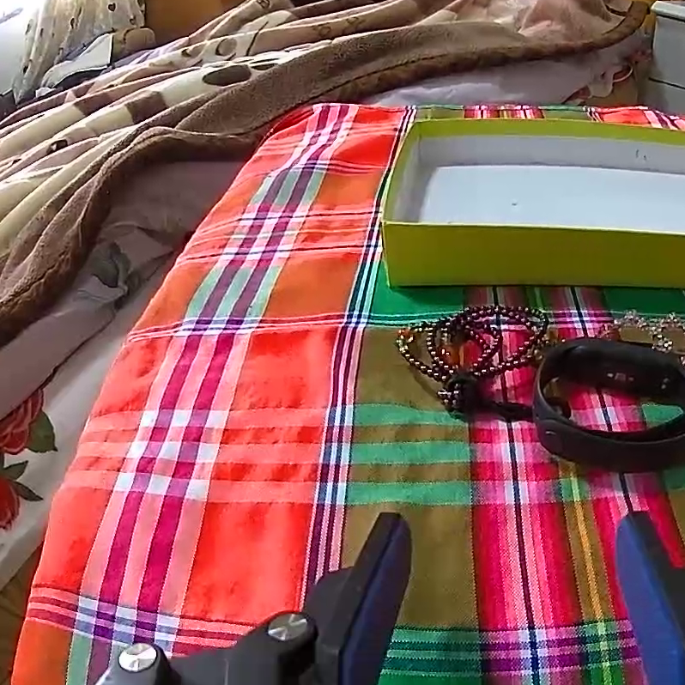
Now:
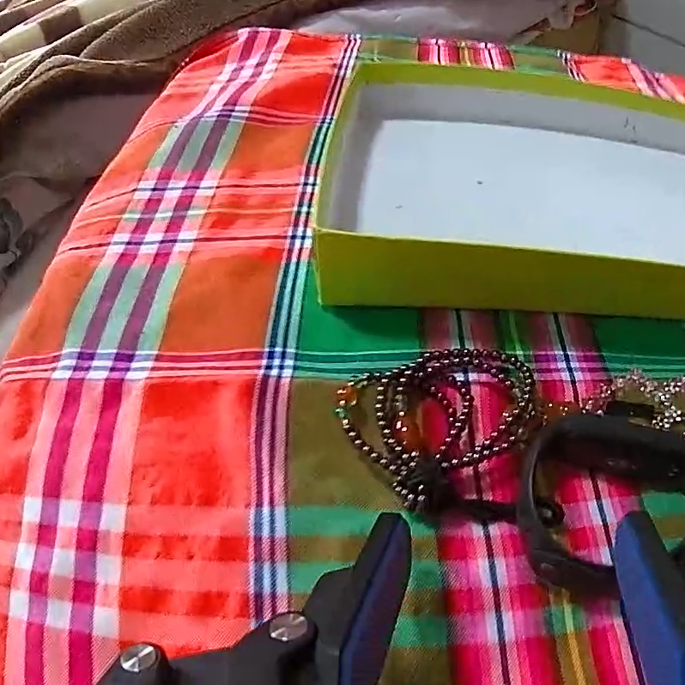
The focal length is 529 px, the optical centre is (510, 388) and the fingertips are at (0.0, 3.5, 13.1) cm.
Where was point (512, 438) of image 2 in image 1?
[529, 356]
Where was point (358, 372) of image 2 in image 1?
[415, 323]
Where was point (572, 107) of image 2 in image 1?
[590, 144]
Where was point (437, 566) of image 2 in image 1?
[467, 446]
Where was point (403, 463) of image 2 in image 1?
[445, 371]
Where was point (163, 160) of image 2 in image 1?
[261, 199]
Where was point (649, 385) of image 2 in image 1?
[642, 322]
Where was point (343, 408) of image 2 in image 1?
[402, 341]
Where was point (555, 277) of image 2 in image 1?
[567, 252]
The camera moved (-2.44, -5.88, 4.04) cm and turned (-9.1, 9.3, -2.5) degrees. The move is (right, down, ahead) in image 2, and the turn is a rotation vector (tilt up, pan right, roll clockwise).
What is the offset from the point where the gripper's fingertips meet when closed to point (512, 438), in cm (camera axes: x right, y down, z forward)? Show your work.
In image 1: (529, 356)
Lens distortion: small
With the camera's turn undone = (529, 356) rotated by (9.1, -9.3, 2.5) degrees = (445, 268)
Disparity in y = 268 − 438 = -170 px
Pixels from centre = 268 − 388 = -120 px
Depth = (focal length × move down − pixels from centre × move ahead) / disparity = (529 × (-5.88) − (-120) × 4.04) / (-170) = (-3110.52 − (-484.8)) / (-170) = -2625.72 / (-170) = 15.4 cm
Right of the camera = (x − centre x) × depth / focal length = (512 − 510) × 15.4 / 529 = 0.1 cm
Down from the camera = (y − centre y) × depth / focal length = (438 − 388) × 15.4 / 529 = 1.5 cm
Offset = (right, down, depth) − fingertips = (0.1, 1.5, 15.4) − (0.0, 3.5, 13.1) = (0.1, -2.0, 2.3) cm
Between the fingers? no
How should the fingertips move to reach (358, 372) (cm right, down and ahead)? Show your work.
In image 1: (415, 323)
Lens distortion: small
With the camera's turn undone = (415, 323) rotated by (9.1, -9.3, 2.5) degrees = (323, 224)
Disparity in y = 224 − 372 = -148 px
Pixels from centre = 224 − 388 = -164 px
Depth = (focal length × move down − pixels from centre × move ahead) / disparity = (529 × (-5.88) − (-164) × 4.04) / (-148) = (-3110.52 − (-662.56)) / (-148) = -2447.96 / (-148) = 16.5 cm
Right of the camera = (x − centre x) × depth / focal length = (358 − 510) × 16.5 / 529 = -4.7 cm
Down from the camera = (y − centre y) × depth / focal length = (372 − 388) × 16.5 / 529 = -0.5 cm
Offset = (right, down, depth) − fingertips = (-4.7, -0.5, 16.5) − (0.0, 3.5, 13.1) = (-4.7, -4.0, 3.4) cm
Between the fingers? no
